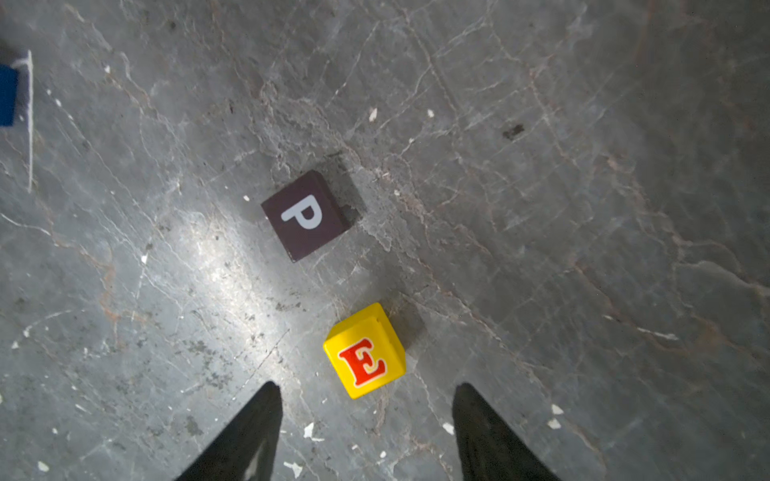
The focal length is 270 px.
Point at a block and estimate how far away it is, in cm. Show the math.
Position in the image: (303, 213)
Opposite edges: (275, 231), (334, 198)
Size in pixels = √((334 - 275)² + (231 - 198)²) = 68 px
True size ≈ 3.0 cm
Distance from the camera = focal length × true size / size in pixels = 270 × 3.0 / 68 = 11.9 cm
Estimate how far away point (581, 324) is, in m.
0.13
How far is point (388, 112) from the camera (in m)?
0.13
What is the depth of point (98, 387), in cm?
16.1
